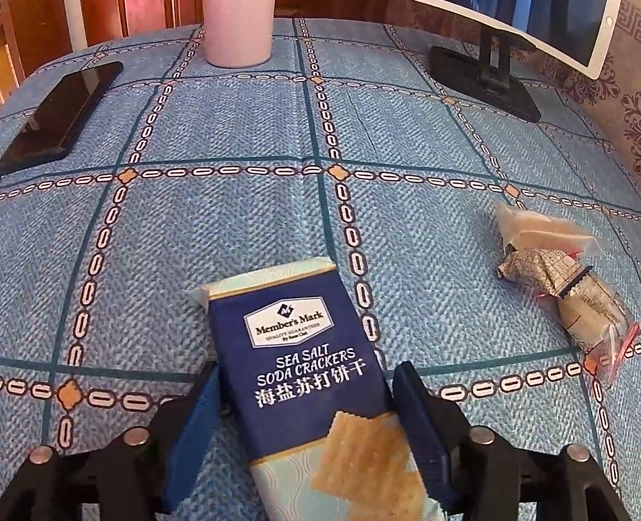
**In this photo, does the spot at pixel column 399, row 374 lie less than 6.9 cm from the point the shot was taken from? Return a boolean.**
False

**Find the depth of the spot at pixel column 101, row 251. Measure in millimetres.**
145 mm.

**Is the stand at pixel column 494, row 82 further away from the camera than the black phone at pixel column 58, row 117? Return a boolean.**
True

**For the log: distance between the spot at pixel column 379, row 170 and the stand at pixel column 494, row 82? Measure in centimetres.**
22.9 cm.

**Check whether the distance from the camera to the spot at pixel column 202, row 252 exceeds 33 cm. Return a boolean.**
False

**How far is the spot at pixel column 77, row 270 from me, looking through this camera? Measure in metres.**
0.137 m.

